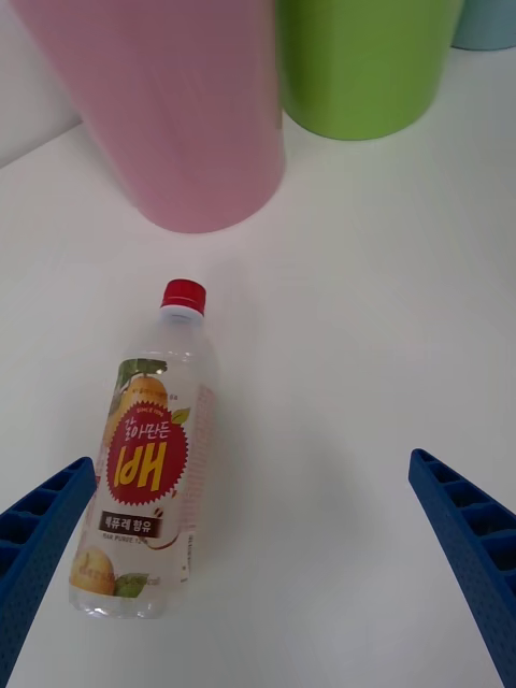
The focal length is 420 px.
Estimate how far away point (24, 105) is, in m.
0.403
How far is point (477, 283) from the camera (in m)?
0.311
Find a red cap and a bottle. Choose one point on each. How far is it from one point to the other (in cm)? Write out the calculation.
Red cap: at (176, 292), depth ≈ 30.0 cm
Bottle: at (137, 539), depth ≈ 22.6 cm
Difference in the image plane ≈ 14.2 cm
Depth difference = 30.0 − 22.6 = 7.4 cm
Total distance = √(difference in the image plane² + depth difference²) = √(14.2² + 7.4²) = 16.0 cm
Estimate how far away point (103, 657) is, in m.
0.251
